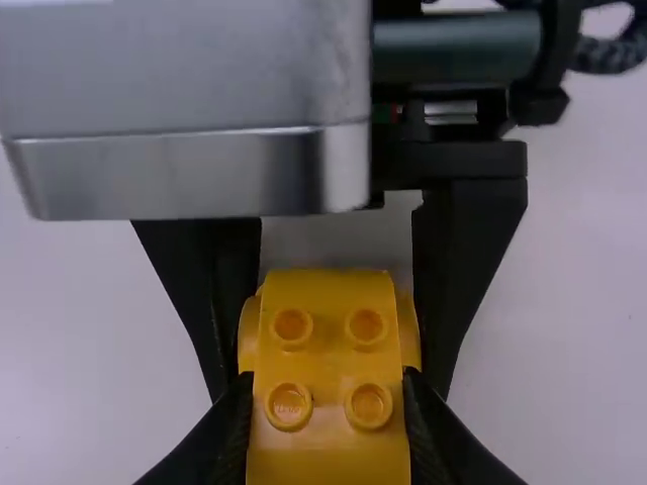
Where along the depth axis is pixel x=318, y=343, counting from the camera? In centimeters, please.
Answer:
8.9cm
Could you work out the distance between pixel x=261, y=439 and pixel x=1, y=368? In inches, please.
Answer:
5.3in
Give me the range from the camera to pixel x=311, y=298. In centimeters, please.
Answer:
9.5cm
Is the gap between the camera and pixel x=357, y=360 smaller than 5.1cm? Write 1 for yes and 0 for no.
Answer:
0
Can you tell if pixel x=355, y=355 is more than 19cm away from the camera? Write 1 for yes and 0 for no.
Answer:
0
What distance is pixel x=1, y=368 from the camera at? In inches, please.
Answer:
6.0in
